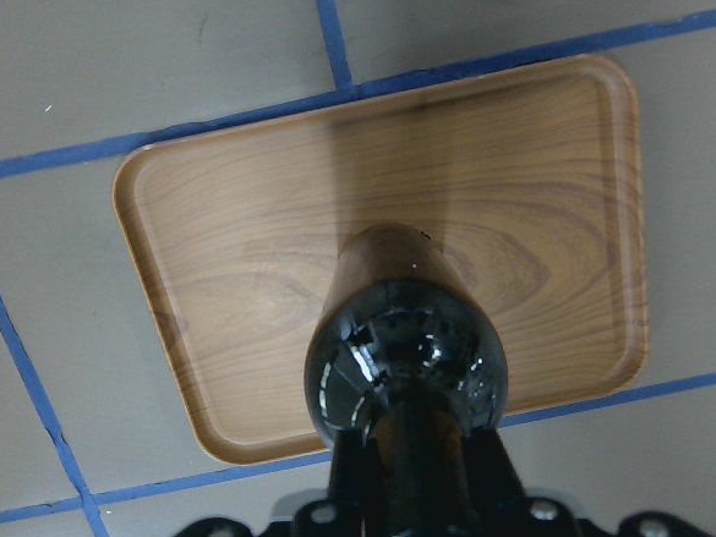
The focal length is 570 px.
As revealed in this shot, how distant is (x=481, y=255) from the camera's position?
1.176 feet

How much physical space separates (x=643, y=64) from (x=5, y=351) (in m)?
0.436

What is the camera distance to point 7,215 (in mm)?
346

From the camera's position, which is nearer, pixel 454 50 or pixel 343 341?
pixel 343 341

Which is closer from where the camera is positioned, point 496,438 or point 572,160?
point 496,438

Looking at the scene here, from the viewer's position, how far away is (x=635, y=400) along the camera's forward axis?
15.76 inches

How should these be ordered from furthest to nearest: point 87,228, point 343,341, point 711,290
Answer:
point 711,290, point 87,228, point 343,341

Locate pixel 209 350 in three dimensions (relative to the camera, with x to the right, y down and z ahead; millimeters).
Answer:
(-97, 54, 377)

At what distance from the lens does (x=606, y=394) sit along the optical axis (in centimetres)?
38.6

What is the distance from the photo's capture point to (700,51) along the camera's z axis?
322 millimetres

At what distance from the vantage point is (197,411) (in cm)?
39.1

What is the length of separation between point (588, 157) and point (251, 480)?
31.9 centimetres

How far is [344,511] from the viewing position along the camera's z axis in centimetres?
11.6

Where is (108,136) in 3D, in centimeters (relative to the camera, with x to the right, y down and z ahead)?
(-14.5, -7.7, 33.2)

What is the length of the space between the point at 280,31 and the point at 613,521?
16.81 inches

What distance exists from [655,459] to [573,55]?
11.80 inches

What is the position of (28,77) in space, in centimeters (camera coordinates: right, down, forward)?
(-18.5, -10.7, 32.0)

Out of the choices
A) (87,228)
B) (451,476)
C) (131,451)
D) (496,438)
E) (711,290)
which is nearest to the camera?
(451,476)

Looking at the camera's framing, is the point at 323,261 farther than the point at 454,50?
Yes

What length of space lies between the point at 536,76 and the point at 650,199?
0.360 ft

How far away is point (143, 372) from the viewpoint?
1.258ft

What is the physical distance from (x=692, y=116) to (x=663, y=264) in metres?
0.095

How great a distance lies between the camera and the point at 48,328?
1.218 ft
